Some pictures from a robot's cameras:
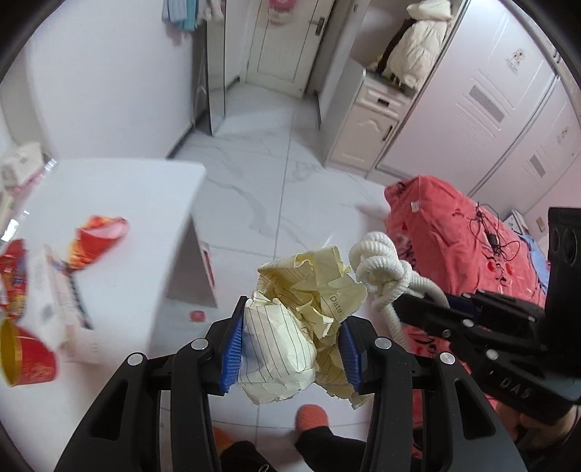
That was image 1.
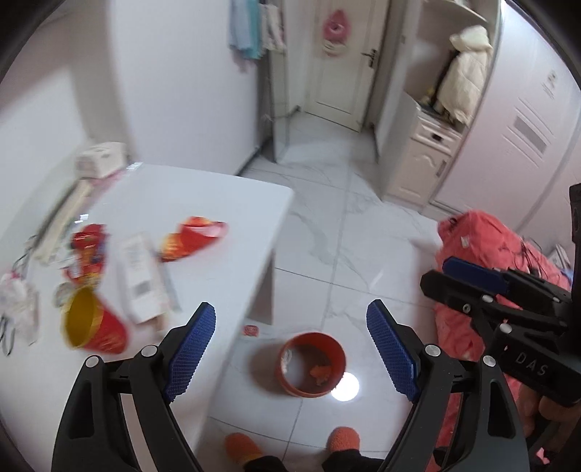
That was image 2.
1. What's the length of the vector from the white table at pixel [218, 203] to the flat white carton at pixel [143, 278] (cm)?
~19.4 cm.
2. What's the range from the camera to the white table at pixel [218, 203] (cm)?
~35.9 cm.
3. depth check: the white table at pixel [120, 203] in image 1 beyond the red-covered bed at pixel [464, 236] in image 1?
No.
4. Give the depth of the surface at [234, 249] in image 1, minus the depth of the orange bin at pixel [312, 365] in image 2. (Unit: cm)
21.6 cm.
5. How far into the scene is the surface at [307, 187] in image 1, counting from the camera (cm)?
~138.0 cm.
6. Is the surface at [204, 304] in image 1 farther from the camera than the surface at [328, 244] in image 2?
No.
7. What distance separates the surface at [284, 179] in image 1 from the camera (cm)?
~137.5 cm.
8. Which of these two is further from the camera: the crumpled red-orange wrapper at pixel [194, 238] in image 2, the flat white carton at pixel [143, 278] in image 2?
The crumpled red-orange wrapper.
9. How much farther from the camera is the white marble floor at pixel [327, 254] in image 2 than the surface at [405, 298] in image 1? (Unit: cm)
109.3 cm.
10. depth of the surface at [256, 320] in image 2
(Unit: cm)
~95.8 cm.
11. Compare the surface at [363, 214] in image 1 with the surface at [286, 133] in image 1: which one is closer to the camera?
The surface at [363, 214] in image 1.
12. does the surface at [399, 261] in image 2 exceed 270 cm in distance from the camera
No.
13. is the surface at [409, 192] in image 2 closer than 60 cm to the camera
No.
